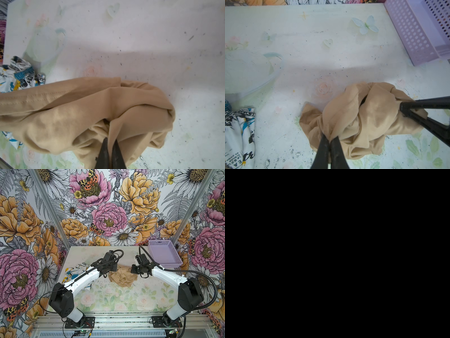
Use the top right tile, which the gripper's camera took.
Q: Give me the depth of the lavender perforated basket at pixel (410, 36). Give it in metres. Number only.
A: 0.38
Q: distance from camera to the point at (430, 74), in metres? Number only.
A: 0.41
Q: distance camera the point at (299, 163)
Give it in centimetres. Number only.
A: 23
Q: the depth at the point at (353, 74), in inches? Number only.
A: 13
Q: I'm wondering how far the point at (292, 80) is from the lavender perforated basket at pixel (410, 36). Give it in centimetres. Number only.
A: 46
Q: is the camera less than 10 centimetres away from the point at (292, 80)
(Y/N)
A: N
